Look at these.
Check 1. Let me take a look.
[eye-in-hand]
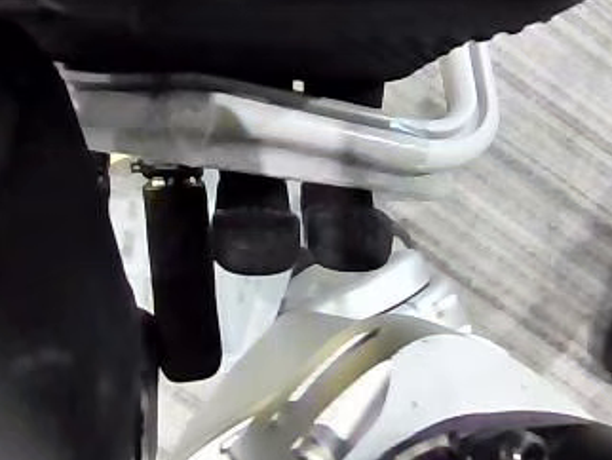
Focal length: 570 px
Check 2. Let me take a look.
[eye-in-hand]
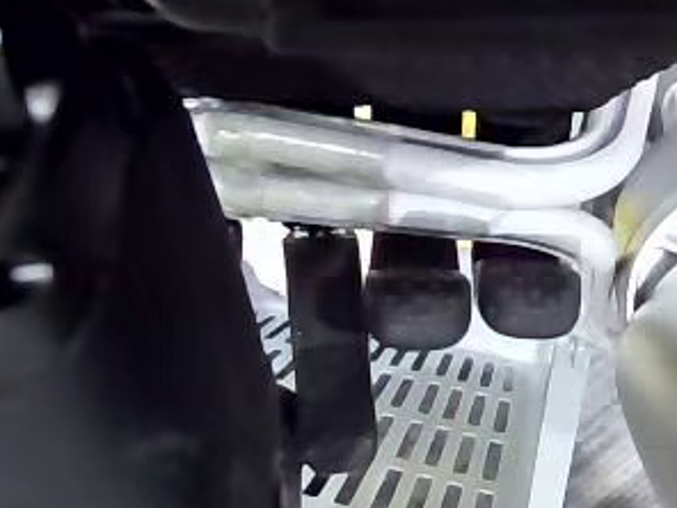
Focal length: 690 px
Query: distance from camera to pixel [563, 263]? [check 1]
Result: As far as I can tell, pixel [563, 263] is 63.5cm from the camera.
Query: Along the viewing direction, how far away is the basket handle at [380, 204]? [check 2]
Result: The camera depth at the basket handle at [380, 204] is 9.0cm.
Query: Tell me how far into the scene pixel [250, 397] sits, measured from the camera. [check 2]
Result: The distance between the lens and pixel [250, 397] is 6.9cm.
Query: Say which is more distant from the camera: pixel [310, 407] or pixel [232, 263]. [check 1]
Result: Comparing pixel [232, 263] and pixel [310, 407], the more distant object is pixel [310, 407].
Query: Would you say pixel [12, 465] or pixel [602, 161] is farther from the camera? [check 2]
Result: Comparing pixel [12, 465] with pixel [602, 161], the object at greater depth is pixel [602, 161].
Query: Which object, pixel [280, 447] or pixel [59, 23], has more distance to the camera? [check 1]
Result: When pixel [280, 447] and pixel [59, 23] are compared by camera distance, the farther is pixel [280, 447].
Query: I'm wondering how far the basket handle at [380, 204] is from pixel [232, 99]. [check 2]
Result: The real-world distance between pixel [232, 99] and the basket handle at [380, 204] is approximately 2.4cm.
